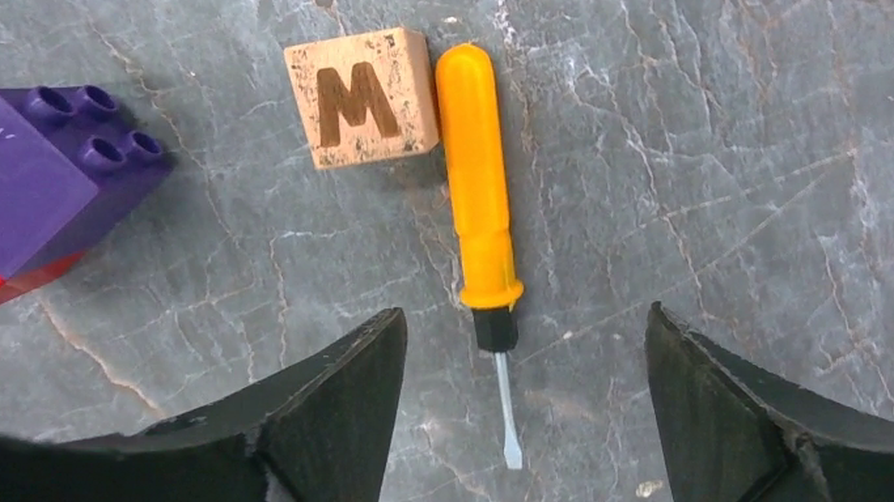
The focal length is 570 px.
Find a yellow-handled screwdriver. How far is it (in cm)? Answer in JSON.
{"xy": [492, 285], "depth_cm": 16.8}
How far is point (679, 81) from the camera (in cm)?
16.5
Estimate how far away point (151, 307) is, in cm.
18.3
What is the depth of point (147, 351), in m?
0.188
